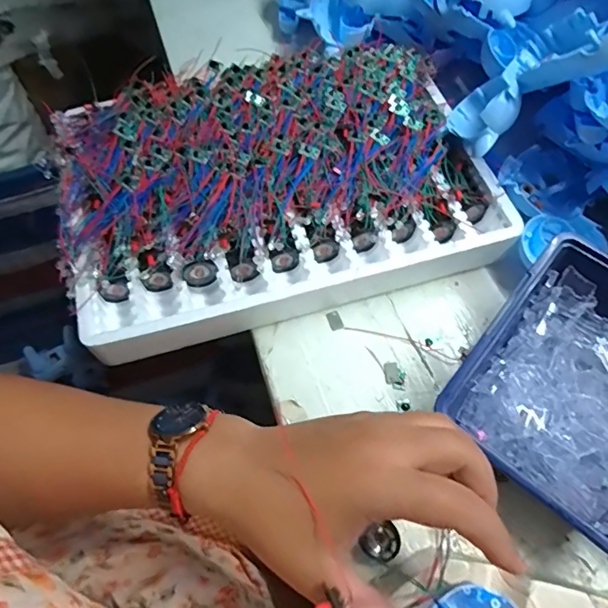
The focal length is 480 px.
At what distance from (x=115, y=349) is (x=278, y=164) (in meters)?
0.191

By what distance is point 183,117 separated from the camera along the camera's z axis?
16.04 inches

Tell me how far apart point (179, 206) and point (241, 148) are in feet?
0.230

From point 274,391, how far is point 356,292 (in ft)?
0.324

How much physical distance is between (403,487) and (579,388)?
0.185 meters

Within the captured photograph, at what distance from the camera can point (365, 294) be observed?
390mm

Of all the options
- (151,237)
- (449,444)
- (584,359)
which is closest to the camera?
(449,444)

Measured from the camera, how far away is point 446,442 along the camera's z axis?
9.15 inches

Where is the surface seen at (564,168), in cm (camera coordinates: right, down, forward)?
(23.7, -12.3, 43.4)

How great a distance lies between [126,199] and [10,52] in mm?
756

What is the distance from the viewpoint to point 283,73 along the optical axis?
43.2cm

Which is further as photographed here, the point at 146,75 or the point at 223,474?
the point at 146,75

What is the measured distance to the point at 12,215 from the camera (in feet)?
2.927

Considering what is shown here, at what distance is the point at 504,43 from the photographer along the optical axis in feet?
1.440

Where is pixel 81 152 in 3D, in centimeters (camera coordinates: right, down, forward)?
(-17.8, -12.1, 38.9)

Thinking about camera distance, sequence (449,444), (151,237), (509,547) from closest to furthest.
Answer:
(509,547) → (449,444) → (151,237)

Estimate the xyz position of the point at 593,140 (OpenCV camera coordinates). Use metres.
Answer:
(0.225, -0.127, 0.368)

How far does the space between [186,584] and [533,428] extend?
24.3cm

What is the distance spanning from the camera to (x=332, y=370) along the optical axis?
369mm

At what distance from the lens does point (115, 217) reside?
366mm

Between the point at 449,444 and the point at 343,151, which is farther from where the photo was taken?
the point at 343,151

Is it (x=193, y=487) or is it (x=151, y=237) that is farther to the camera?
(x=151, y=237)

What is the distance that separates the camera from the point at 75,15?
917mm
